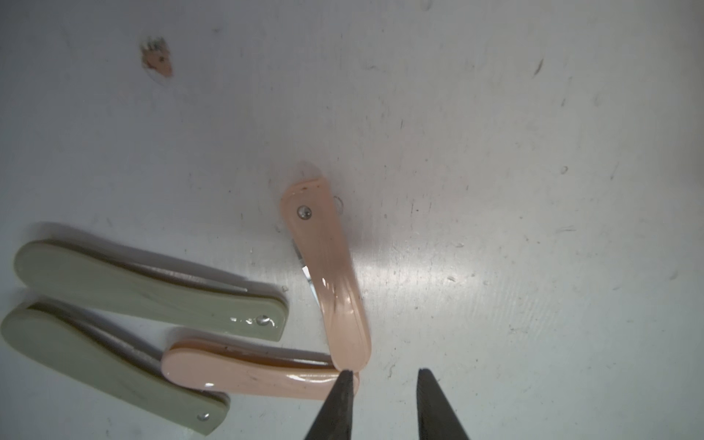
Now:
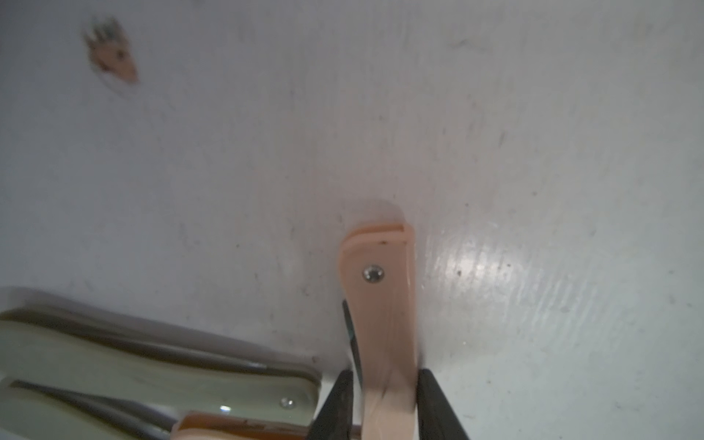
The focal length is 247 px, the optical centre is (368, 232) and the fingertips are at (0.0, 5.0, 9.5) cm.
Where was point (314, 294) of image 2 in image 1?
[283, 231]
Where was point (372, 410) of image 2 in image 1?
[331, 320]
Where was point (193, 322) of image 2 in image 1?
[190, 254]
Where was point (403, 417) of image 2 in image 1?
[352, 320]
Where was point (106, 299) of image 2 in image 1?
[121, 233]
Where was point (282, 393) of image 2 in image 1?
[260, 311]
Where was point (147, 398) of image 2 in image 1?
[151, 314]
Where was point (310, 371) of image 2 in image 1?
[280, 297]
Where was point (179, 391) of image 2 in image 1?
[178, 307]
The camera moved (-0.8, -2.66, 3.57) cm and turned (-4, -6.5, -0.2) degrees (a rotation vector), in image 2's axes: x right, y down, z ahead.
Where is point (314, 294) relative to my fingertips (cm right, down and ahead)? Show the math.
Same point in image 1: (283, 231)
Lens distortion: small
Corrected for the turn = (283, 231) rotated by (4, 6.5, 0.2) degrees = (313, 214)
Disparity in y = 214 - 294 = -80 px
Pixels from centre = 214 - 232 = -18 px
Depth = (focal length · move down - pixels from centre · move ahead) / disparity = (247 · (-2.66) - (-18) · 3.57) / (-80) = (-657.02 - (-64.26)) / (-80) = -592.76 / (-80) = 7.4 cm
Right of the camera = (x - centre x) · depth / focal length = (314 - 368) · 7.4 / 247 = -1.6 cm
Down from the camera = (y - centre y) · depth / focal length = (294 - 232) · 7.4 / 247 = 1.9 cm
Offset = (right, down, depth) - fingertips = (-1.6, 1.9, 7.4) - (0.0, 5.0, 9.5) = (-1.6, -3.1, -2.1) cm
Would the fingertips close on that exact spot? no
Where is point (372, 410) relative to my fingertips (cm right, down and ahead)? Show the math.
Same point in image 1: (331, 320)
Lens distortion: small
Corrected for the turn = (331, 320) rotated by (4, 6.5, 0.2) degrees = (360, 300)
Disparity in y = 300 - 410 = -110 px
Pixels from centre = 300 - 232 = 68 px
Depth = (focal length · move down - pixels from centre · move ahead) / disparity = (247 · (-2.66) - 68 · 3.57) / (-110) = (-657.02 - 242.76) / (-110) = -899.78 / (-110) = 8.2 cm
Right of the camera ≈ 0.1 cm
Down from the camera ≈ 5.5 cm
Offset = (right, down, depth) - fingertips = (0.1, 5.5, 8.2) - (0.0, 5.0, 9.5) = (0.1, 0.5, -1.3) cm
Would the fingertips close on that exact spot? yes
